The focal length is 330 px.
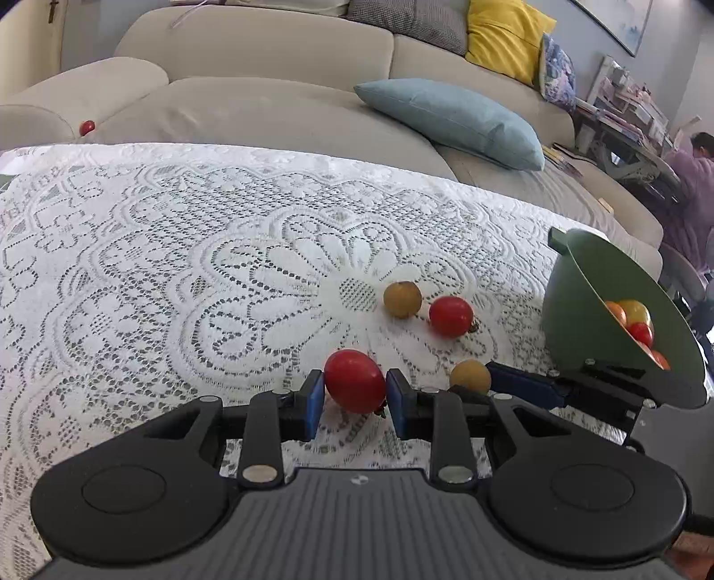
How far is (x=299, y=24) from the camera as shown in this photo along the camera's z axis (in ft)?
2.694

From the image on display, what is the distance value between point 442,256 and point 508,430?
25.9 cm

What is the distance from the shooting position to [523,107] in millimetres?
1122

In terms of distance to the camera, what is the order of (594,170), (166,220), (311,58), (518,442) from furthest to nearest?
(594,170) → (311,58) → (166,220) → (518,442)

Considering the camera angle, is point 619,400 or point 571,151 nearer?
point 619,400

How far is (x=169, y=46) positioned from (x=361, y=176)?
980 millimetres

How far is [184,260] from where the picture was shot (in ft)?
0.736

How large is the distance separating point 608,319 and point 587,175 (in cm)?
121.5

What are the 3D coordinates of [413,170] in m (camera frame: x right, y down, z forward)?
(0.089, -0.207, 0.509)

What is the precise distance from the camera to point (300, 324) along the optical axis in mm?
211

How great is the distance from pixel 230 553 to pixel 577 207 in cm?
93.0

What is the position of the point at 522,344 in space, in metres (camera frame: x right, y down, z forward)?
(0.138, 0.039, 0.254)

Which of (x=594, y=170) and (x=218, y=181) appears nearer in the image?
(x=218, y=181)

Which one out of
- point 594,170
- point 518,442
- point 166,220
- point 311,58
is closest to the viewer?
point 518,442

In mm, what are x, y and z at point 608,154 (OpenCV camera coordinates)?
(1288, -741, 1236)

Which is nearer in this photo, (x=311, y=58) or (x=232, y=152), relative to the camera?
(x=232, y=152)

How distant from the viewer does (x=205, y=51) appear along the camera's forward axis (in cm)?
77.8

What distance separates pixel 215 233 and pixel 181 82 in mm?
759

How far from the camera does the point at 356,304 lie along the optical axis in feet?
0.774

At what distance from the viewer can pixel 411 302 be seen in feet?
0.743

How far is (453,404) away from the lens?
0.303 ft

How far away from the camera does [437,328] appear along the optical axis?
0.230m

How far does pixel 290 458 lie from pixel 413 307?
0.129 m
